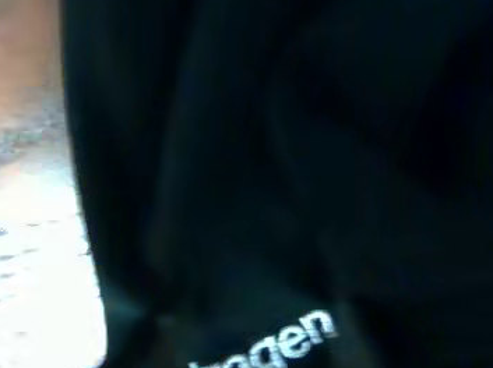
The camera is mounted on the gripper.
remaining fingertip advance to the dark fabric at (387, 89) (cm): 2
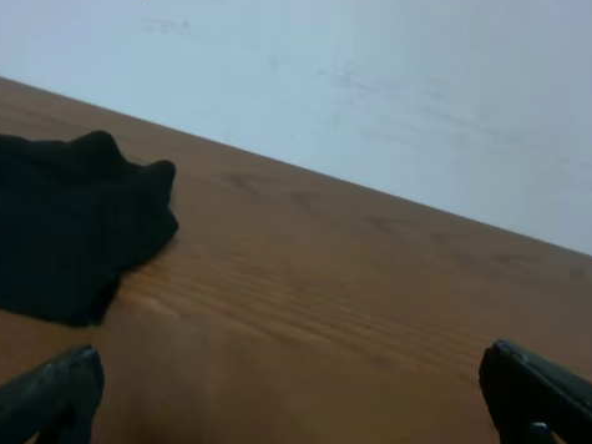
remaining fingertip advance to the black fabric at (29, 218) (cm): 18
